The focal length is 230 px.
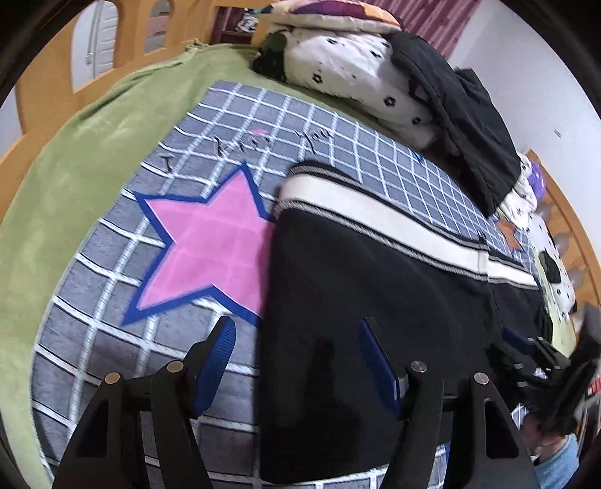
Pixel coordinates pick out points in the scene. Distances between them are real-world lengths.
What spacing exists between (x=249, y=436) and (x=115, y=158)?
288 millimetres

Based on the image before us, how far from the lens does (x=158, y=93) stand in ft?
0.854

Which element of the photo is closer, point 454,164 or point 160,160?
point 160,160

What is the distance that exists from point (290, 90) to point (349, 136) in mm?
227

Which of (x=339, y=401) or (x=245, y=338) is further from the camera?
(x=245, y=338)

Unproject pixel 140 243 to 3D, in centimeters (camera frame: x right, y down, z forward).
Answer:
(-12.2, -1.4, 15.1)

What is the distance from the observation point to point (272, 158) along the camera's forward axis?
0.250 meters

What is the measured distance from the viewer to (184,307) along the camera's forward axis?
0.461 ft

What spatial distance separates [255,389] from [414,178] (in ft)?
1.327

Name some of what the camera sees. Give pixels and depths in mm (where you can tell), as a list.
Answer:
- grey checked blanket (113,282): 126 mm
- pink star (210,248): 171 mm
- black garment (470,124): 334 mm
- green sheet (75,169)

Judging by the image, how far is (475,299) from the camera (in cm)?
21.8

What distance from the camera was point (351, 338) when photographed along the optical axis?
0.144 metres

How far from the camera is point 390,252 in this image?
0.632 ft

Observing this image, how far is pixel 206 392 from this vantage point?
70 millimetres

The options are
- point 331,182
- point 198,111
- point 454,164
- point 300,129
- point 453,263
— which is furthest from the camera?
point 454,164

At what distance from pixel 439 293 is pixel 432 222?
153mm

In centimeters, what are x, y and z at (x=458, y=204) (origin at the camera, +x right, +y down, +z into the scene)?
(34.4, -12.1, 39.5)

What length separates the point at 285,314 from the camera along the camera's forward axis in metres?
0.146
